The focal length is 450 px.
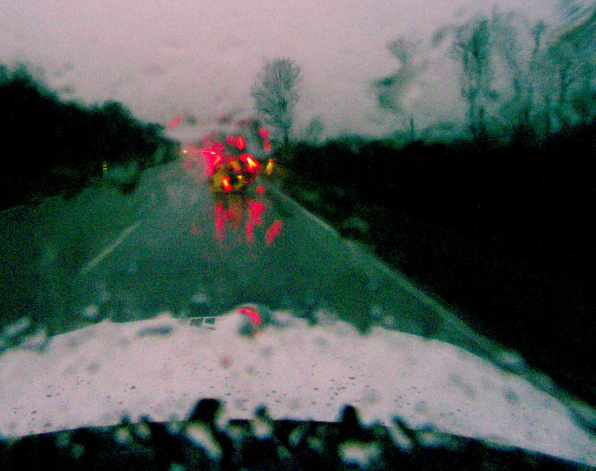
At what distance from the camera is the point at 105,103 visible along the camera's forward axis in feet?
162

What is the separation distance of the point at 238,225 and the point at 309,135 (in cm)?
1919

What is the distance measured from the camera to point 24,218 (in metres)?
9.54

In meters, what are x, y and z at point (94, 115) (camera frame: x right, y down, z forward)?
(-17.83, -10.16, 36.42)

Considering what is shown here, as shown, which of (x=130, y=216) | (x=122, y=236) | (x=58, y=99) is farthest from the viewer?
(x=58, y=99)

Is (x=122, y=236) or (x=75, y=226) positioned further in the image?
(x=75, y=226)

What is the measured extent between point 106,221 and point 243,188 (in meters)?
7.29

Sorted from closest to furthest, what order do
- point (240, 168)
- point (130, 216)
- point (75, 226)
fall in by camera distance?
point (75, 226)
point (130, 216)
point (240, 168)

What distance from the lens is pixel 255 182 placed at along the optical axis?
16.1 meters

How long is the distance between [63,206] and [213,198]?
18.1 feet

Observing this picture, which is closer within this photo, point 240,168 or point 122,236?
point 122,236

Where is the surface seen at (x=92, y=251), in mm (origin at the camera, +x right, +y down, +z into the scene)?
(-3157, 274, 6731)

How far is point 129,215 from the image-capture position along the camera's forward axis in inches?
398

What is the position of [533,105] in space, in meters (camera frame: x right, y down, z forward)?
(26.82, -15.05, 55.46)

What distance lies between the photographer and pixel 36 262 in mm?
5768

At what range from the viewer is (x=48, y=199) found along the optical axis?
13569mm

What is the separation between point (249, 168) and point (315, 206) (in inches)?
195

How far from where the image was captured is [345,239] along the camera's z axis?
7977 millimetres

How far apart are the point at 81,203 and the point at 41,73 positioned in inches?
586

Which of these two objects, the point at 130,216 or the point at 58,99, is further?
the point at 58,99

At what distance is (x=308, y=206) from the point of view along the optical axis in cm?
1219

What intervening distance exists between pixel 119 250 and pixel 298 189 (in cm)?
995

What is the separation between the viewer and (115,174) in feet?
78.2
